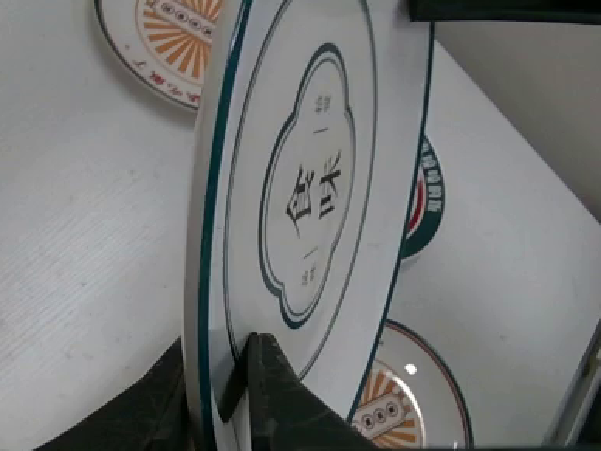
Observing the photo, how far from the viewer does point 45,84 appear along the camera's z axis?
43.5cm

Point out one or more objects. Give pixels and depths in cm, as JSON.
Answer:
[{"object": "white plate", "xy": [313, 191], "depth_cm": 18.3}]

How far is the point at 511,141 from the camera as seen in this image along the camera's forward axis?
676 mm

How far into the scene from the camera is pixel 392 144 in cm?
23.7

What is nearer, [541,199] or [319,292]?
[319,292]

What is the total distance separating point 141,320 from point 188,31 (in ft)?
0.816

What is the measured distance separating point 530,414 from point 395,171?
1.294ft

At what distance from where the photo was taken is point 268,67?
0.136 metres

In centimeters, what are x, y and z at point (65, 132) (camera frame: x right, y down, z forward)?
(-16.9, -6.7, 42.9)

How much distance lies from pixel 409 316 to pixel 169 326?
21.1cm

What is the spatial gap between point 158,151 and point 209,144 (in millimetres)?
366

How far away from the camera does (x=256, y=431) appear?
0.083 m

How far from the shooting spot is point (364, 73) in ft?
0.658

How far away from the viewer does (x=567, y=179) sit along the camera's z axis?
750 millimetres

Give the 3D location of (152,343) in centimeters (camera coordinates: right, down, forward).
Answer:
(-10.1, 8.0, 40.2)

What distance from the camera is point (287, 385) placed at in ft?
0.335

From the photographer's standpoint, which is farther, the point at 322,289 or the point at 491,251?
the point at 491,251

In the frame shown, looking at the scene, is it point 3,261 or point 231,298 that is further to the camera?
point 3,261
